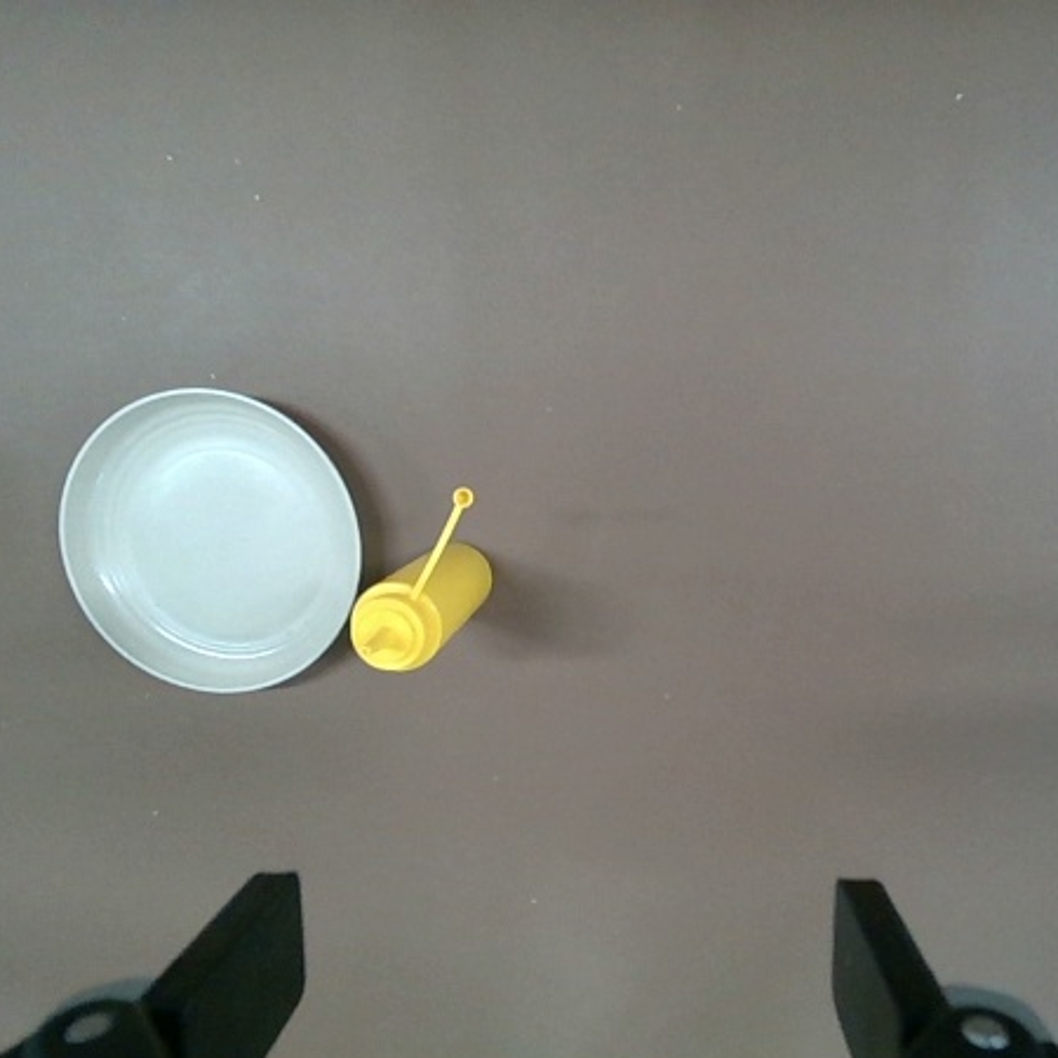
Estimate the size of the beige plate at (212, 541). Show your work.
True span: about 20.1 cm
Edges: (98, 428), (322, 652)
Apparent span = sqrt((322 - 98)^2 + (652 - 428)^2) = 317 px
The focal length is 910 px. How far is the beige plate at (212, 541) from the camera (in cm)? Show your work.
Distance from the camera = focal length * true span / apparent span = 910 * 20.1 / 317 = 57.7 cm
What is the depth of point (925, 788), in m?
0.617
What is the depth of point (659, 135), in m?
0.548
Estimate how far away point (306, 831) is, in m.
0.645
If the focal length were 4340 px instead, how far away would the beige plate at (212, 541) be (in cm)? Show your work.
Distance from the camera = focal length * true span / apparent span = 4340 * 20.1 / 317 = 275.2 cm
